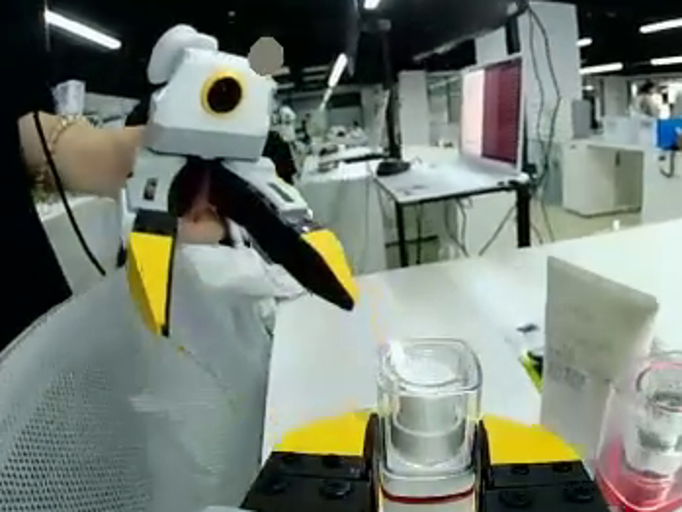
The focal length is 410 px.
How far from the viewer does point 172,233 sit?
19.8 cm

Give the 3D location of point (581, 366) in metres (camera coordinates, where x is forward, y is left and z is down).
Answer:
(0.143, -0.095, 0.048)

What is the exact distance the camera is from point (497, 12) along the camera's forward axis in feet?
1.89

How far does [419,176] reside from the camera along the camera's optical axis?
2.922ft

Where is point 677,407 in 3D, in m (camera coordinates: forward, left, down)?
(0.086, -0.096, 0.049)

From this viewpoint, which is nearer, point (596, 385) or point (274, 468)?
point (274, 468)

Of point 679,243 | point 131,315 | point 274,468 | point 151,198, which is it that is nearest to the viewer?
point 274,468

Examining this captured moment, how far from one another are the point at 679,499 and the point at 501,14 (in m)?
0.70

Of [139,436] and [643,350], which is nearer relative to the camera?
[643,350]

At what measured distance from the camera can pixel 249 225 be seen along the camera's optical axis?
0.842 ft

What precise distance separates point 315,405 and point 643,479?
1.064ft

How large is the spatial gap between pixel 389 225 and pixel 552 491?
2.01 meters

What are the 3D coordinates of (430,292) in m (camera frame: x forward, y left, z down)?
(0.609, -0.135, 0.055)

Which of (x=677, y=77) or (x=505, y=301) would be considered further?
(x=677, y=77)

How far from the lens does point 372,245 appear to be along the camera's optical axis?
82.02 inches

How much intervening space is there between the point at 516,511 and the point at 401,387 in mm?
44

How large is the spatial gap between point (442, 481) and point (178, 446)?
280 mm

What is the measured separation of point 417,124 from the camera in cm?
513.2

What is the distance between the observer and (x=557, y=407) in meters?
0.16

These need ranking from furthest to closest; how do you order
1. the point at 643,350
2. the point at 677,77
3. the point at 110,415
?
1. the point at 677,77
2. the point at 110,415
3. the point at 643,350

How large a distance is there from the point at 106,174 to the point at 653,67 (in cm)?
620.7

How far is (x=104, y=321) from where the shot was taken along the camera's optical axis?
0.29 m

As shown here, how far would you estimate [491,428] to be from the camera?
3.61 inches
